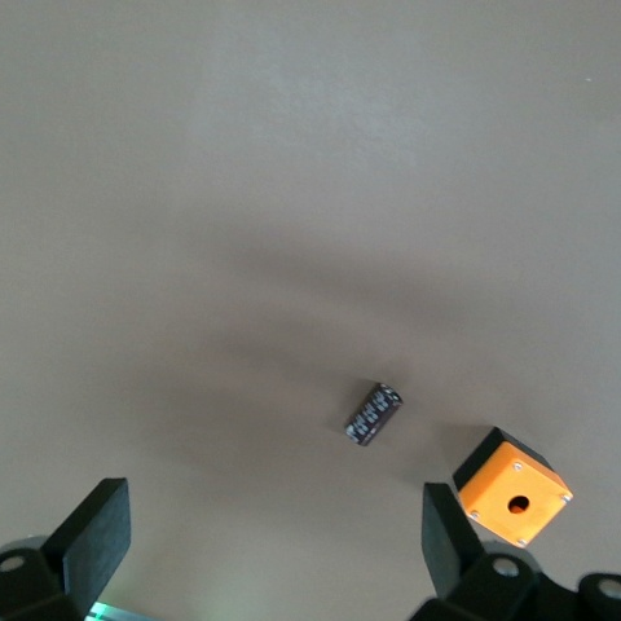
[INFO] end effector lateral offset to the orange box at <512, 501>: Right: 0.21 m.
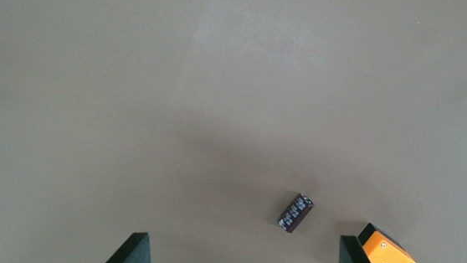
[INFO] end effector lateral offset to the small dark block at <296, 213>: Right: 0.06 m.
